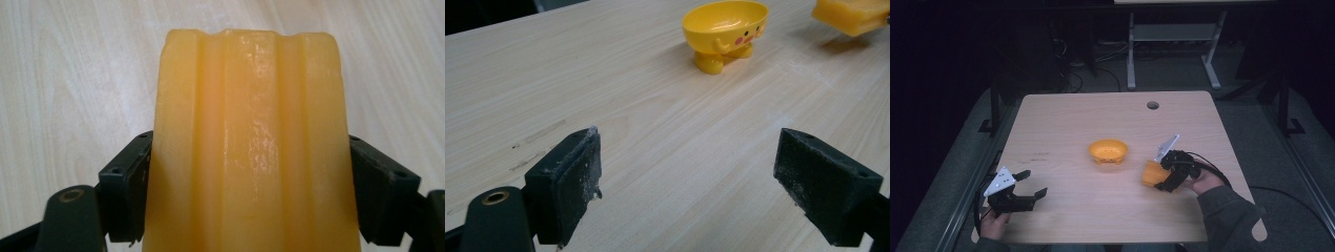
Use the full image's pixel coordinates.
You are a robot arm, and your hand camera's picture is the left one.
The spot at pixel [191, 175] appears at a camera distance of 7.5 centimetres.
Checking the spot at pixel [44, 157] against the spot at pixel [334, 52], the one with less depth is the spot at pixel [334, 52].
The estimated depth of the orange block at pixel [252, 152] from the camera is 7.5 centimetres.
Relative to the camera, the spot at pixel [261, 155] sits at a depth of 7.5 centimetres.
